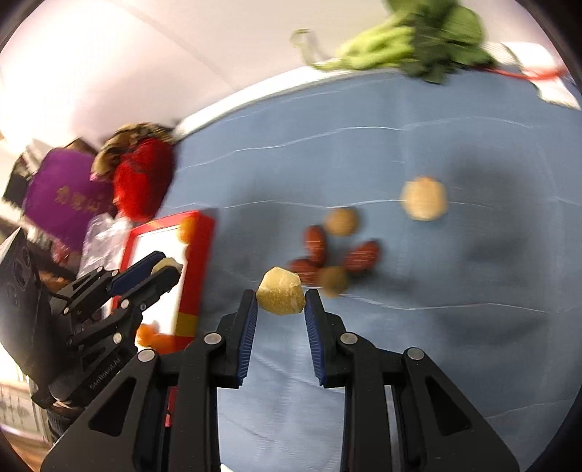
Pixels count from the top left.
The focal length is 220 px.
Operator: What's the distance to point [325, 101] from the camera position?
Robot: Approximately 0.209 m
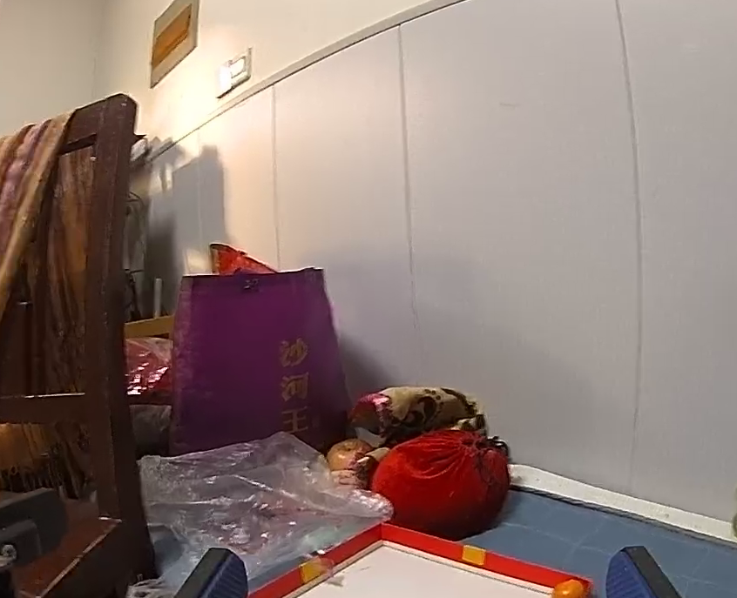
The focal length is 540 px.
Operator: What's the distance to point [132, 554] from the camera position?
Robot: Approximately 0.510 m
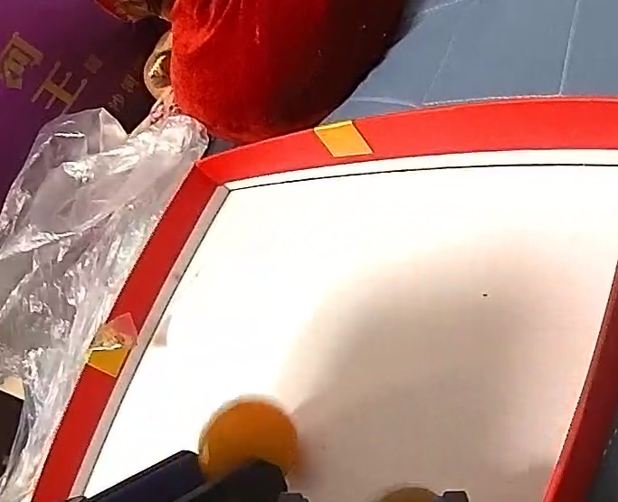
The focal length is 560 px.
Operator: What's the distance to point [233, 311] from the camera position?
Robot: Approximately 0.265 m
